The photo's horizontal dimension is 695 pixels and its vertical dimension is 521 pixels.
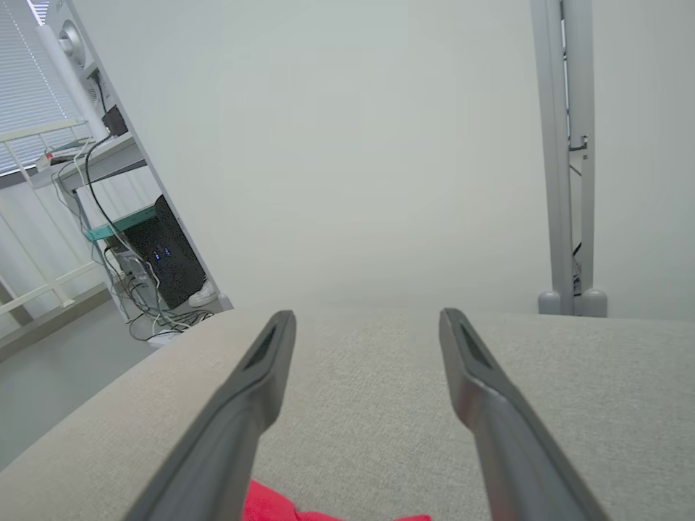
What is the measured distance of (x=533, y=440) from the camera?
0.208ft

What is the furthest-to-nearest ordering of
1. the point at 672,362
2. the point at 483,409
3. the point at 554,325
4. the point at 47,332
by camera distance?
the point at 47,332
the point at 554,325
the point at 672,362
the point at 483,409

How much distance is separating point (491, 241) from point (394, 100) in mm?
298

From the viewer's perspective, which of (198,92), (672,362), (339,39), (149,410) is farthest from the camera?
(198,92)

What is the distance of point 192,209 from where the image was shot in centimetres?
103.5

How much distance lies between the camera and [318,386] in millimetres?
376

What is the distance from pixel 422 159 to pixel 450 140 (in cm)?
5.8

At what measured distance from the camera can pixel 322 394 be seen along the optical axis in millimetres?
362

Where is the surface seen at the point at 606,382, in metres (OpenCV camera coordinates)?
(0.210, 0.099, 0.271)

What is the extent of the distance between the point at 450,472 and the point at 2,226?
261.0 cm

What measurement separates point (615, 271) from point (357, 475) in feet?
1.78

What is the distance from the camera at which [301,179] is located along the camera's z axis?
2.624 ft

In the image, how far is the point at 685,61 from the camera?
42.2 centimetres

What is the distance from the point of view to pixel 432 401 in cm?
30.6

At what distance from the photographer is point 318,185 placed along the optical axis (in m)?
0.78

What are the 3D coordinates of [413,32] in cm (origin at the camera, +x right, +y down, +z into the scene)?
(10.3, -35.3, 57.2)

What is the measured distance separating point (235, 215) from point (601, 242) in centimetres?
81.3

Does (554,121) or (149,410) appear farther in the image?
(554,121)

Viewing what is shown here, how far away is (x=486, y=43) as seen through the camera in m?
0.53

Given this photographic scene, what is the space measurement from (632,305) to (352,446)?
0.55m

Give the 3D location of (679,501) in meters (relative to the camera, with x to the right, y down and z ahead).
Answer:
(0.190, 0.138, 0.178)

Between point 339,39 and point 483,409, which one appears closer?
point 483,409

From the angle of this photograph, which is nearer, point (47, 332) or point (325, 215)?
point (325, 215)
